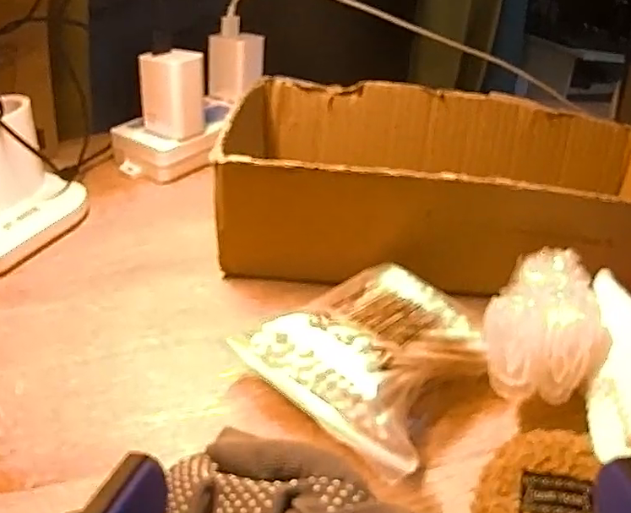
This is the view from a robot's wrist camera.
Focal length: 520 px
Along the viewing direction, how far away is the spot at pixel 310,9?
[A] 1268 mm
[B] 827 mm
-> [B] 827 mm
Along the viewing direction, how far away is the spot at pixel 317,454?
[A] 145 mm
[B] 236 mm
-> [A] 145 mm
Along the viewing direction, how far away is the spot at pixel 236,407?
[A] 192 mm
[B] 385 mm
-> [A] 192 mm
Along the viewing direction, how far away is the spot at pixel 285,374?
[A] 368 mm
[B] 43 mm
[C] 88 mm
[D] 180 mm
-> [D] 180 mm
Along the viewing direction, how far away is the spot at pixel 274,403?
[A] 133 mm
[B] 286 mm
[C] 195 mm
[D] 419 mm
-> [C] 195 mm
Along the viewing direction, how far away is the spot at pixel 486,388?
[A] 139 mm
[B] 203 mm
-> [B] 203 mm
